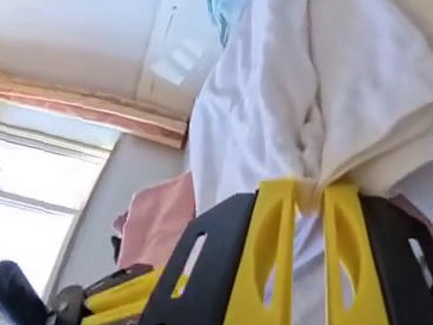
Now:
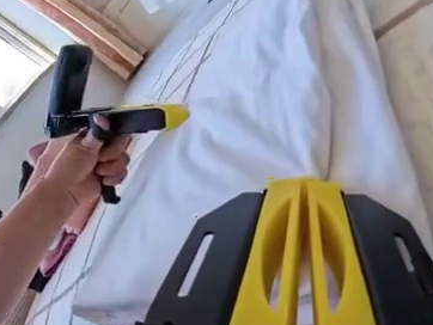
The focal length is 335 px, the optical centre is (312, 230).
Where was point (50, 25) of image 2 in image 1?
[93, 126]
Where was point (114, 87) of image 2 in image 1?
[171, 159]
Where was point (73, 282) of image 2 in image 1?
hidden
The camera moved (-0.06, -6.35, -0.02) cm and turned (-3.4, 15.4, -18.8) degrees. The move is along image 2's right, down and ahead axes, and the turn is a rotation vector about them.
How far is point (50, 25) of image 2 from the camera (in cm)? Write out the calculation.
In image 1: (93, 126)
Lens distortion: too large to triangulate
Depth by eye: about 145.6 cm
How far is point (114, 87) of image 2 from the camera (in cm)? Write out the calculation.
In image 1: (171, 159)
Lens distortion: too large to triangulate
Depth by eye: about 172.4 cm
